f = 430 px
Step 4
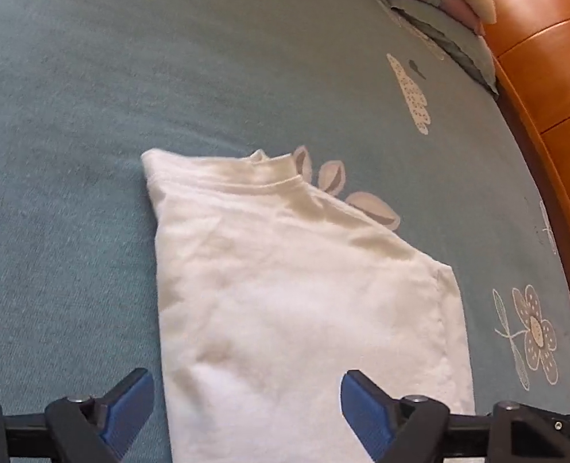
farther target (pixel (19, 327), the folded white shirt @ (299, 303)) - the folded white shirt @ (299, 303)
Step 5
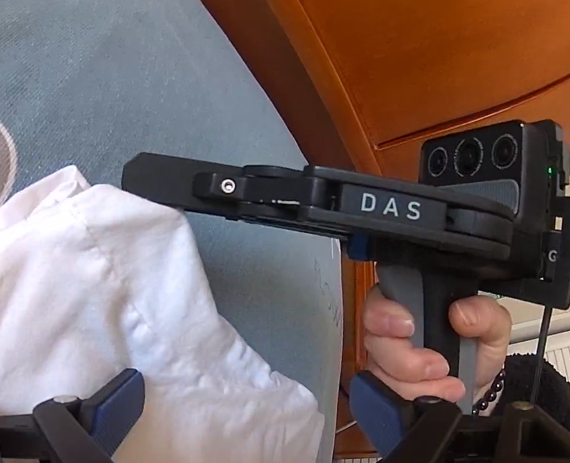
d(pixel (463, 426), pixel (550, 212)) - 13.6cm
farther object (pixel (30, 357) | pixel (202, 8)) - pixel (202, 8)
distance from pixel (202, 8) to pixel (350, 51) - 14.5cm
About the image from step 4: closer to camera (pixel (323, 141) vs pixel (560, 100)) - pixel (323, 141)
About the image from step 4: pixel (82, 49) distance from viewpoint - 21.4cm
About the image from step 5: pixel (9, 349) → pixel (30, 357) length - 0.8cm
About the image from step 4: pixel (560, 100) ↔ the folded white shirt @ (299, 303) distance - 96.6cm
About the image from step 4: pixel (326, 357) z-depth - 23.4cm
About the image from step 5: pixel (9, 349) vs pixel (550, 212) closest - pixel (9, 349)
